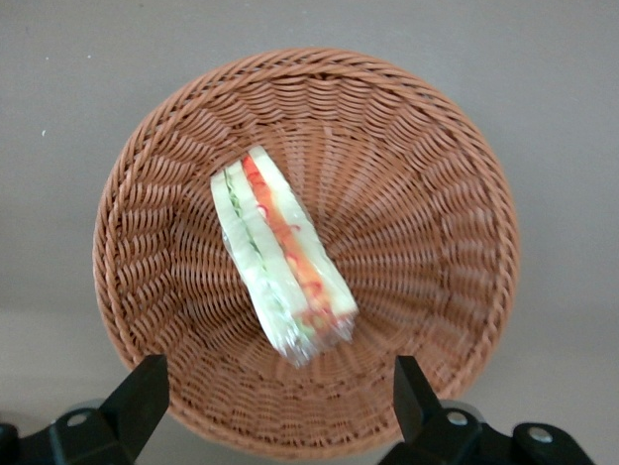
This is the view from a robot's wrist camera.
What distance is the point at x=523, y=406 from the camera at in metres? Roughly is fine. 0.34
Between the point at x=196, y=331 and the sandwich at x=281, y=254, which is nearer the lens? sandwich at x=281, y=254
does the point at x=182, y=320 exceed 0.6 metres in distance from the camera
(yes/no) no
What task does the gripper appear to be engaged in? The gripper appears to be either picking up a wrapped sandwich or placing it.
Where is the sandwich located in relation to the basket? The sandwich is inside the basket.
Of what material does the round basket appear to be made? The basket appears to be made of woven wicker or a similar material.
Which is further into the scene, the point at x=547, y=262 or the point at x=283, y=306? point at x=547, y=262
